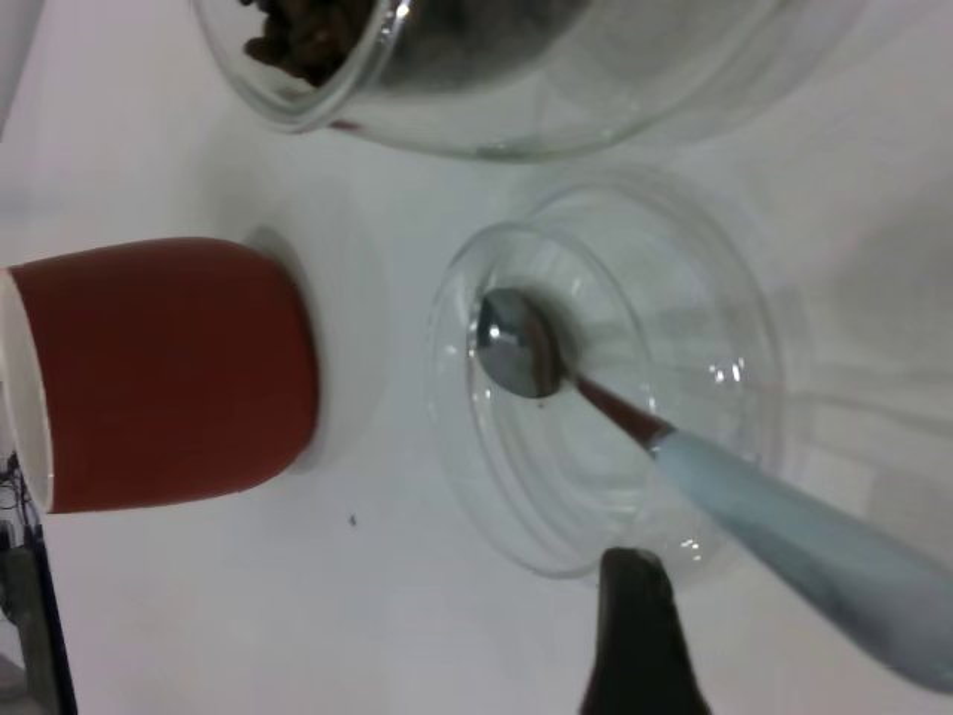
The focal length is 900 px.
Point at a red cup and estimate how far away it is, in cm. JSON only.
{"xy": [160, 376], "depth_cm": 28.2}
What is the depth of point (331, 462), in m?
0.32
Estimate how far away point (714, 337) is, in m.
0.17
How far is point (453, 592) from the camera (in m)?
0.27
